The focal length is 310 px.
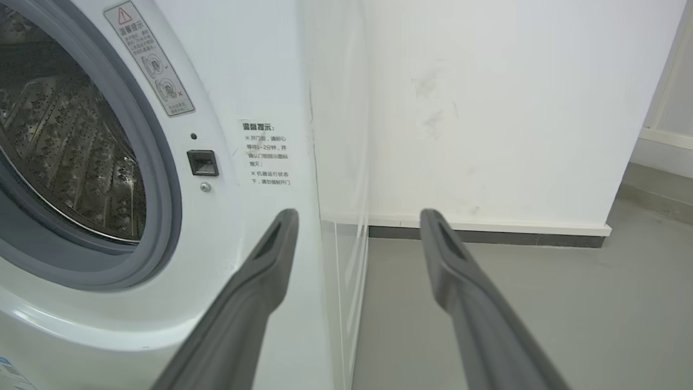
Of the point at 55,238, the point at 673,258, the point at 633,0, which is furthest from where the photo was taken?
the point at 673,258

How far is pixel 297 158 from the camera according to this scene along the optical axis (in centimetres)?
22.4

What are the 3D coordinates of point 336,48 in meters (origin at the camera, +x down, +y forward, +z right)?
(-0.135, 0.287, -0.009)

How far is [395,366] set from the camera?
1.973 feet

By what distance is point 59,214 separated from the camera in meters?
0.441

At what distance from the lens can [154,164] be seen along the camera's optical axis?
10.44 inches

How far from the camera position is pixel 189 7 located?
0.188m

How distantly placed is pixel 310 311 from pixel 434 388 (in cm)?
40.5

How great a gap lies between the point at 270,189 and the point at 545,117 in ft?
2.574

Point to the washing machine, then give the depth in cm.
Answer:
(250, 73), 20.1 cm

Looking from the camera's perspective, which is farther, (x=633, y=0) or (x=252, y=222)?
(x=633, y=0)

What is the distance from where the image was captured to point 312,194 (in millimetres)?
237

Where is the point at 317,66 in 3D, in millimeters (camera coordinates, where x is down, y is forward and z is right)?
(-89, 216, -20)

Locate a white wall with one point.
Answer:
[487,91]

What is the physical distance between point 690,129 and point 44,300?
5.991 ft

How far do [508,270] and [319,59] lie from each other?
2.694ft

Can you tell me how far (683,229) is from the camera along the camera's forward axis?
94.2cm

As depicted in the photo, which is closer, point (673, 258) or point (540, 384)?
point (540, 384)

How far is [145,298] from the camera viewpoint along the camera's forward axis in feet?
1.182
